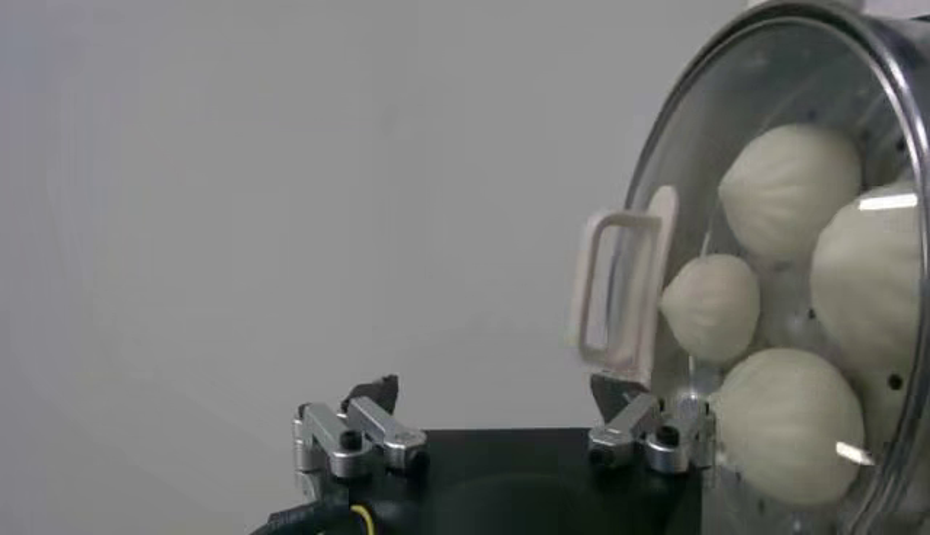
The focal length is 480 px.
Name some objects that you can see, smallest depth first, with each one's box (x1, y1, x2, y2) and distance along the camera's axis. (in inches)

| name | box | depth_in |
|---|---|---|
| white steamed bun | [711, 349, 865, 506] | 9.0 |
| white steamed bun | [718, 125, 862, 260] | 9.8 |
| clear glass pot lid | [626, 3, 930, 534] | 9.9 |
| white steamed bun | [660, 254, 760, 365] | 12.6 |

